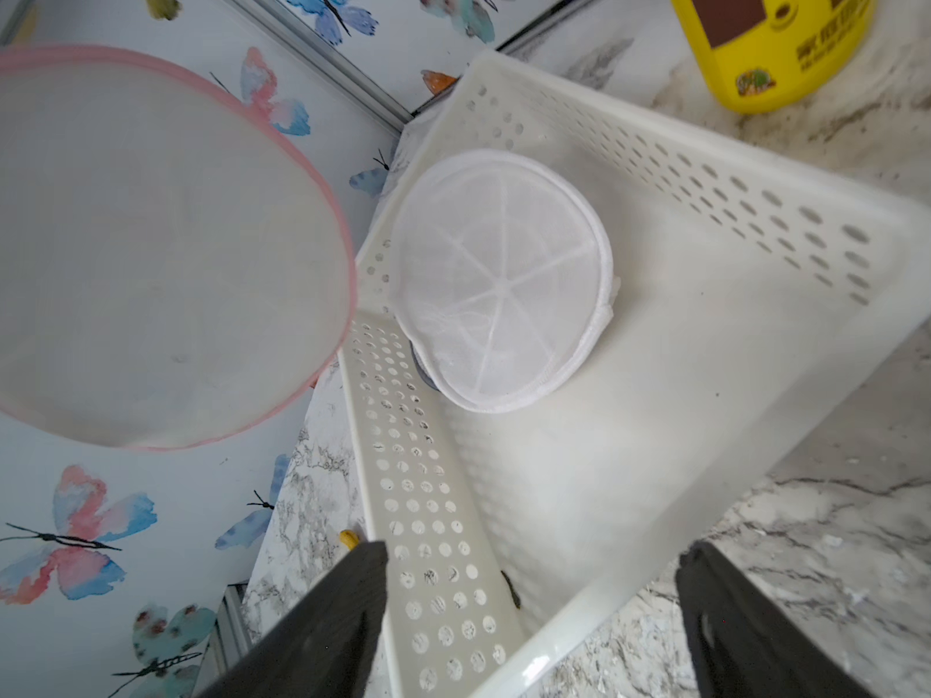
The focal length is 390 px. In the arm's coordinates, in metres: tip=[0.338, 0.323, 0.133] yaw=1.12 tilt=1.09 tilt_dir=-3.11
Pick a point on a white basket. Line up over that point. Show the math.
White basket: pixel (781, 270)
Going straight down, the gripper lands at: (622, 564)
Error right in the image: about 0.060 m
Error up in the image: about 0.116 m
Image right, in the arm's axes = (cos(yaw), sin(yaw)) = (cos(1.12), sin(1.12)) = (0.436, 0.900)
Image up, in the arm's axes = (-sin(yaw), cos(yaw)) = (-0.900, 0.436)
Move = error right * image right + error up * image up = 0.060 * (0.436, 0.900) + 0.116 * (-0.900, 0.436) = (-0.078, 0.105) m
Goal = tip + move = (0.338, 0.323) + (-0.078, 0.105) = (0.260, 0.428) m
Distance to move = sqrt((-0.078)^2 + 0.105^2) = 0.131 m
Lined up before moving (within 0.02 m)? 0.131 >= 0.02, so no
